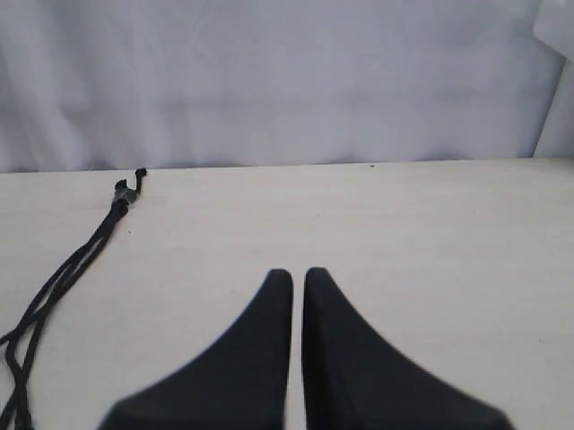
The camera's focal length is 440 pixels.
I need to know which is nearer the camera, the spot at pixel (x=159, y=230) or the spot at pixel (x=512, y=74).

Should be the spot at pixel (x=159, y=230).

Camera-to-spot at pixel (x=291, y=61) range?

Around 25.6 inches.

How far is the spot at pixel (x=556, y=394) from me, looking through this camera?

Roughly 14.1 inches from the viewpoint.

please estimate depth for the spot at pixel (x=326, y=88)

Approximately 26.6 inches.

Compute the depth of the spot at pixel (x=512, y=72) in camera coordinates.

I'd say 26.4 inches.

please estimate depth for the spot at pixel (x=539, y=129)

Depth: 28.6 inches.

